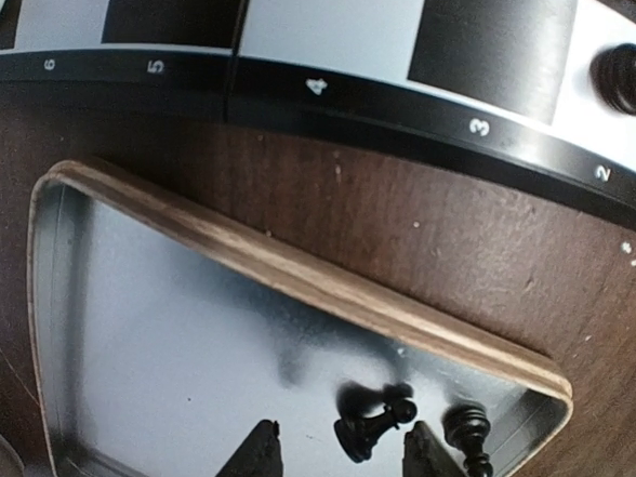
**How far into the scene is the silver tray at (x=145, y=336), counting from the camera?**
4.1 inches

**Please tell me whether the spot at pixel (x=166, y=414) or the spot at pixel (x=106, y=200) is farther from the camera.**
The spot at pixel (x=166, y=414)

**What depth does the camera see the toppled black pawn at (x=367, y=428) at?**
3.8 inches

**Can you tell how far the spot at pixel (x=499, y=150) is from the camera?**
2.5 inches

